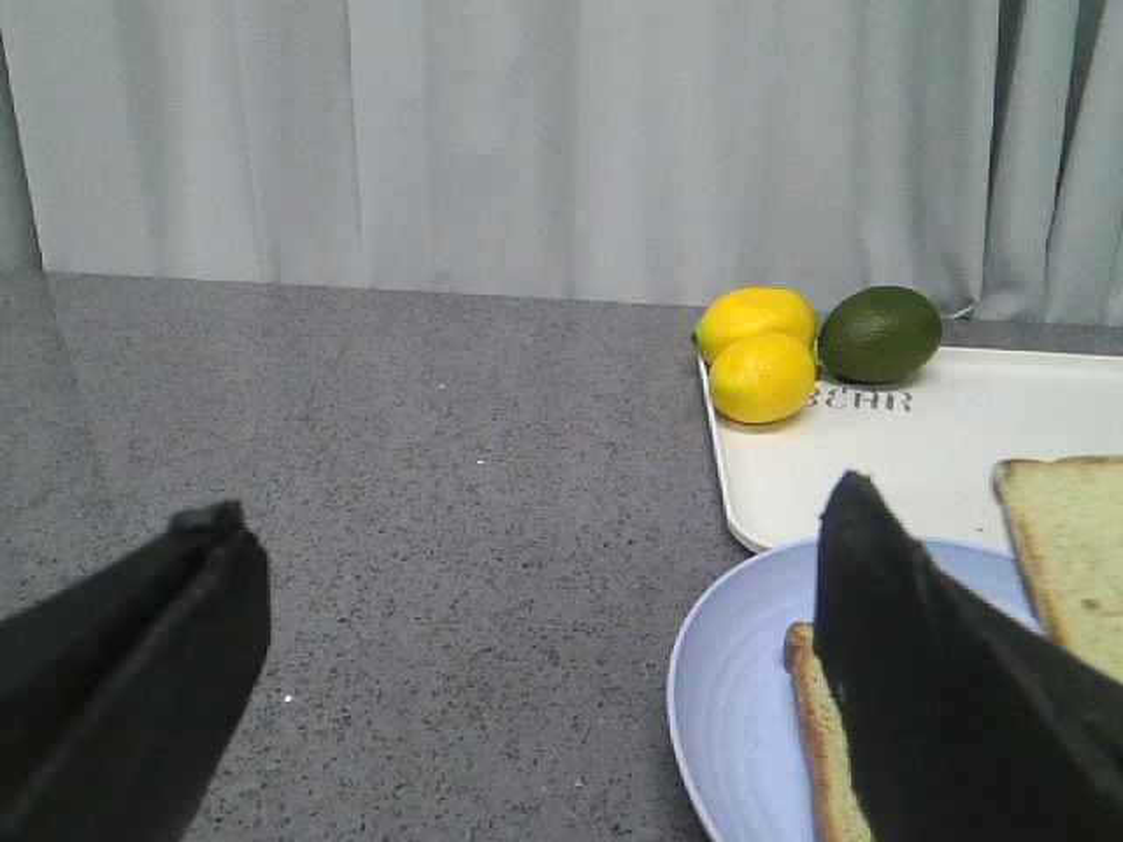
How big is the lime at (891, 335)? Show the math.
True size ≈ 7.9 cm
Edge pixels: (820, 335), (941, 335)
Apparent size = 941 - 820 = 121 px
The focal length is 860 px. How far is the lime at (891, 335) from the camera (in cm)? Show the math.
Depth = focal length × true size / apparent size = 860 × 7.9 / 121 = 56.1 cm
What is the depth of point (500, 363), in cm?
63.5
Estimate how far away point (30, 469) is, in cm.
49.0
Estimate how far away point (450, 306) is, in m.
0.736
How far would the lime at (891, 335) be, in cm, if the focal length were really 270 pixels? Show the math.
Depth = focal length × true size / apparent size = 270 × 7.9 / 121 = 17.6 cm
